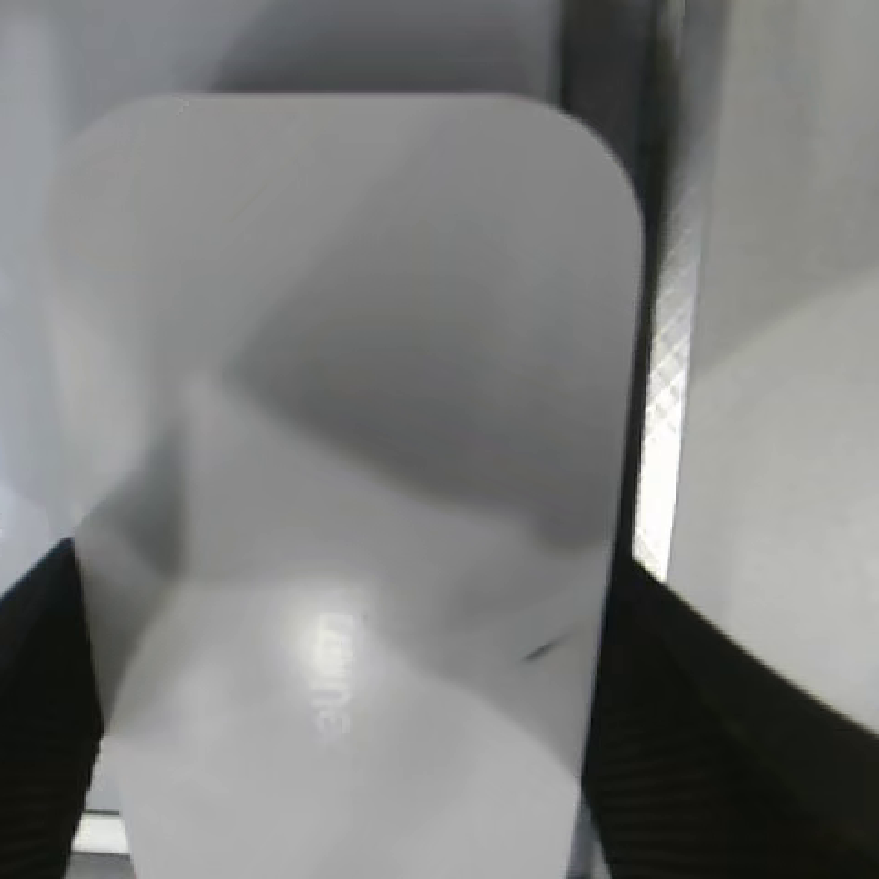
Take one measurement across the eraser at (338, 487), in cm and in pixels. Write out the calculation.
Real size ≈ 5.8 cm
Edge pixels: (92, 487), (618, 487)
Size in pixels = 618 - 92 = 526 px
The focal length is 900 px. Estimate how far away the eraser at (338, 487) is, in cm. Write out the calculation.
Depth = focal length × real size / size in pixels = 900 × 5.8 / 526 = 9.9 cm
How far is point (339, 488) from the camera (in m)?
0.097
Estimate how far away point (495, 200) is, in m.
0.087
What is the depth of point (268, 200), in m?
0.089
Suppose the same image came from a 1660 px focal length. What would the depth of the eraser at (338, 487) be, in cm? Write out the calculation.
Depth = focal length × real size / size in pixels = 1660 × 5.8 / 526 = 18.3 cm
